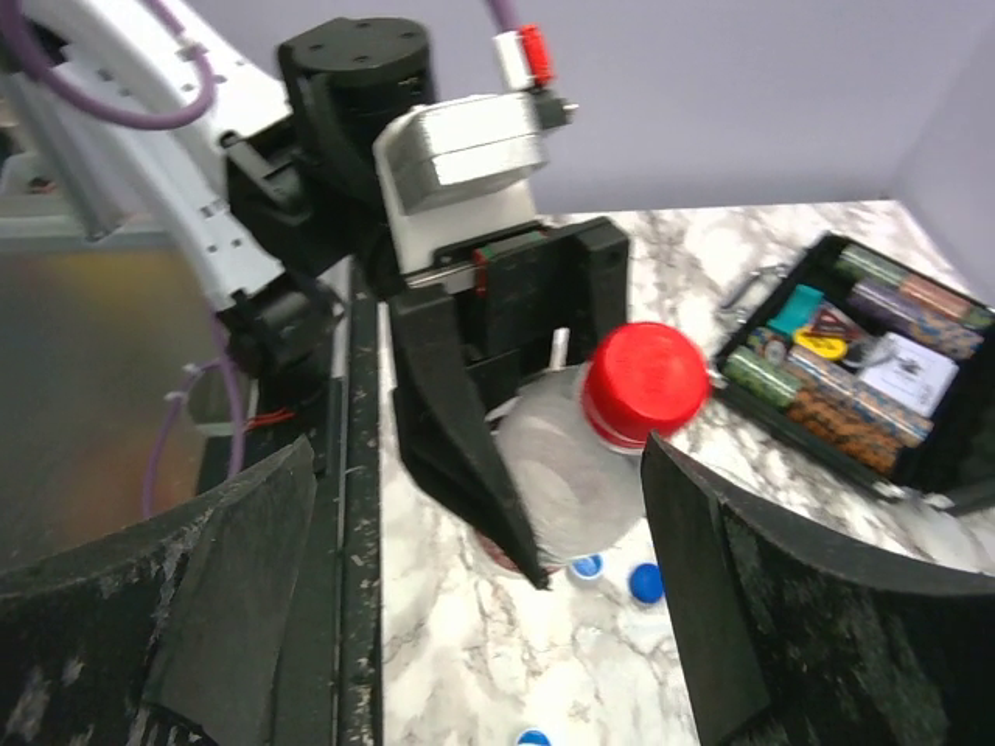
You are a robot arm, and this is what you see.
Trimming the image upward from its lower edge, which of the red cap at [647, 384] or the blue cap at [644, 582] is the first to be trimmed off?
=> The blue cap.
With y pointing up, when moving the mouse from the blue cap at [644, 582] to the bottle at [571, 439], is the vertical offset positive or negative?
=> Positive.
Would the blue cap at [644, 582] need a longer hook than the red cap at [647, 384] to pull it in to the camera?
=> Yes.
